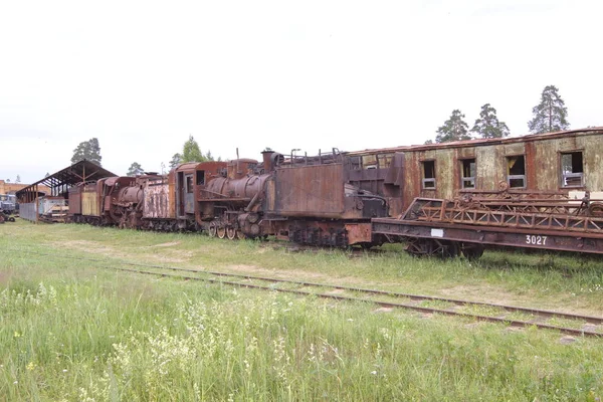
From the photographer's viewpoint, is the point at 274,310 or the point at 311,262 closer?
the point at 274,310

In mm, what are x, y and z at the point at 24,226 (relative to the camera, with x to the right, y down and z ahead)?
(-20116, 1862, 35562)

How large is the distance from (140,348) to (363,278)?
299 inches

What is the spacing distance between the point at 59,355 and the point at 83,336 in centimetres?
32

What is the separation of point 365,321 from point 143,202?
76.0 ft

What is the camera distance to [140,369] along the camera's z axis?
420 centimetres

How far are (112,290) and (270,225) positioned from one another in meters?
10.7

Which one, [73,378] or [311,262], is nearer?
[73,378]

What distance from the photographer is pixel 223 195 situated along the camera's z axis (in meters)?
20.5

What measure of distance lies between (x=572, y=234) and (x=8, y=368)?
30.8 feet

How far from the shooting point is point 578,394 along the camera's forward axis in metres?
3.76

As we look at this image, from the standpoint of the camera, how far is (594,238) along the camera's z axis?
9.29m

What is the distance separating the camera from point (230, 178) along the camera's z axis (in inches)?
822

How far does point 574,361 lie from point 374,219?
27.8ft

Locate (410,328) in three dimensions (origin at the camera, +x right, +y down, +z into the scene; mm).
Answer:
(1438, 1677, 6457)

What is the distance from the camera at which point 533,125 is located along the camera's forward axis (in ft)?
140

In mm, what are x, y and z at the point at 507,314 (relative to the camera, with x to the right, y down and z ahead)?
(3220, 1771, 7668)

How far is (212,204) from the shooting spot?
71.4 feet

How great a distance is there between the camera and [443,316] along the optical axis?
7.46 meters

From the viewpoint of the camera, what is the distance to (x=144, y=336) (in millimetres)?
5133

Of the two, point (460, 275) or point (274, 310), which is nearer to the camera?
point (274, 310)

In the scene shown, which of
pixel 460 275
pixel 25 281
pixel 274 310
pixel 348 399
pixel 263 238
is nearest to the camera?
pixel 348 399

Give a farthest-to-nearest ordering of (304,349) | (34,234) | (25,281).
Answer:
(34,234) > (25,281) > (304,349)
